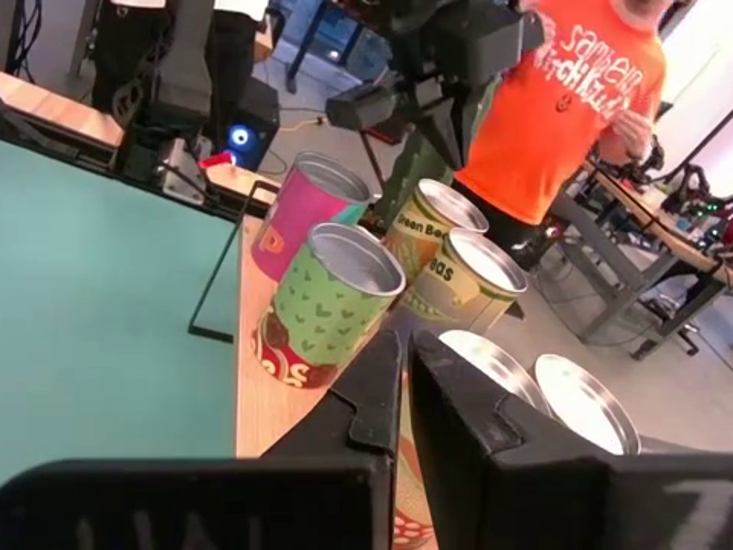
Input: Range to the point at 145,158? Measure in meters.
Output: 0.605 meters
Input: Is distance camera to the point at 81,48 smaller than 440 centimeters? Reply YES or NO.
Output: YES
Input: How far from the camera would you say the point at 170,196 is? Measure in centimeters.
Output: 64.3 centimeters
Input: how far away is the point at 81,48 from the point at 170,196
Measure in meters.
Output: 2.273 meters
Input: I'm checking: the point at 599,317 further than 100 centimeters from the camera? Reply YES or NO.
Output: YES
